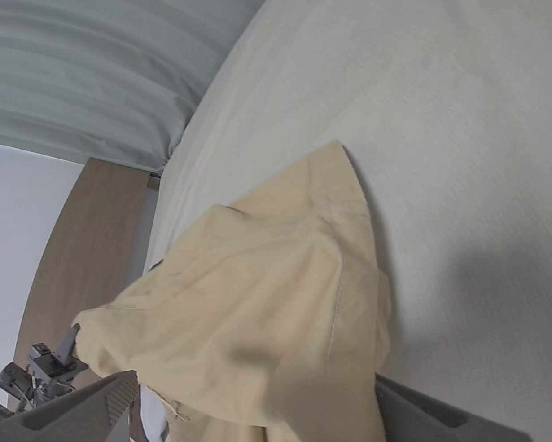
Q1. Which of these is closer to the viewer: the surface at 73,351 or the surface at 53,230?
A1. The surface at 73,351, I think.

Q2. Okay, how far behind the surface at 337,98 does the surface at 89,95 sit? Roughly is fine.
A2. The surface at 89,95 sits 66 centimetres further back.

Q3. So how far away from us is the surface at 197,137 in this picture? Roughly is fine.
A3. It's roughly 77 centimetres from the lens.

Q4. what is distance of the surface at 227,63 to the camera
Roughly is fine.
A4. Looks like 83 centimetres.

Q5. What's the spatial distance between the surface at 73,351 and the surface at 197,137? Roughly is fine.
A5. Approximately 72 centimetres.

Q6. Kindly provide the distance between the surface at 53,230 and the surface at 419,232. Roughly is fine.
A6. Close to 129 centimetres.

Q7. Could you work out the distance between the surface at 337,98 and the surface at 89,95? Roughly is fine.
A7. That's roughly 128 centimetres.

